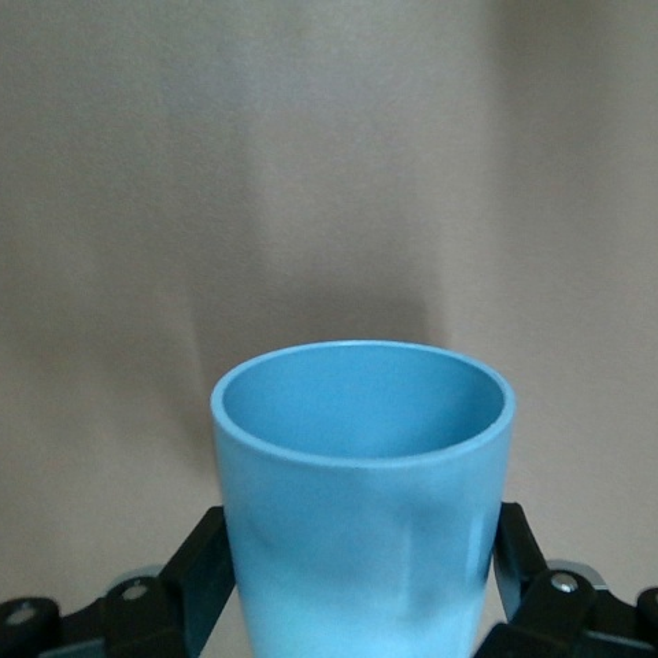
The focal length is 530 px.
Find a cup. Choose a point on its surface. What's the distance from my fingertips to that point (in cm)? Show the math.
Where the fingertips would meet: pixel (366, 524), depth: about 16.4 cm
Cup: pixel (362, 448), depth: about 18.0 cm
Forward = object depth - fingertip depth = 18.0 - 16.4 = 1.6 cm
Right of the fingertips: about -0.2 cm
Down from the fingertips: about -2.0 cm
Total distance = sqrt(forward^2 + right^2 + down^2) = sqrt(1.6^2 + (-0.2)^2 + (-2.0)^2) = 2.6 cm
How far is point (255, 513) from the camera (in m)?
0.121
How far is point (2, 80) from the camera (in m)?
0.164
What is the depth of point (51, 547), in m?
0.182
